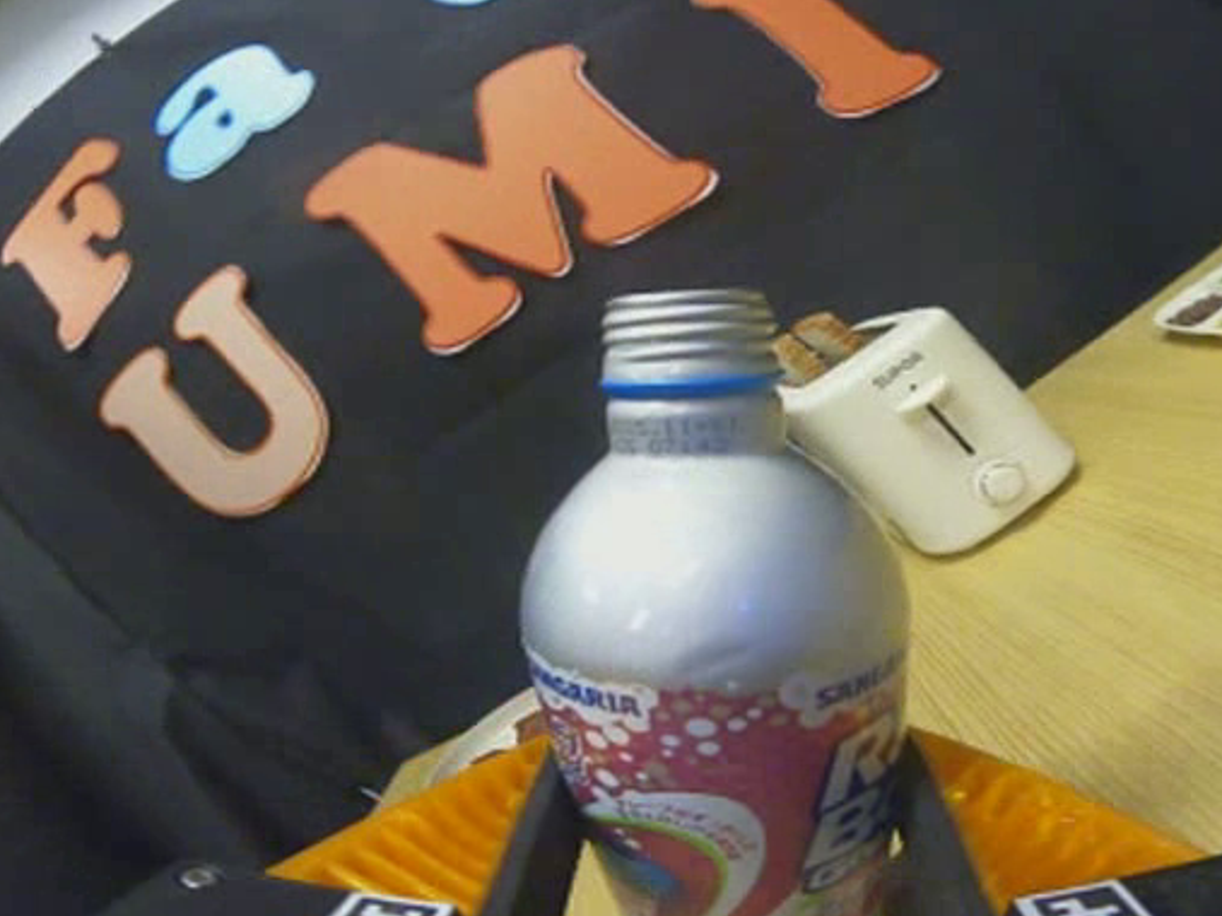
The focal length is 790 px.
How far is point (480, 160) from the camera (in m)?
0.668
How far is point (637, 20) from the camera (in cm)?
62.0
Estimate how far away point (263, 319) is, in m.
0.710
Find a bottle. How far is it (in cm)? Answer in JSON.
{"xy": [717, 613], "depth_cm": 10.0}
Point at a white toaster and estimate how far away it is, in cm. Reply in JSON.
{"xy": [941, 444], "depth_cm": 43.9}
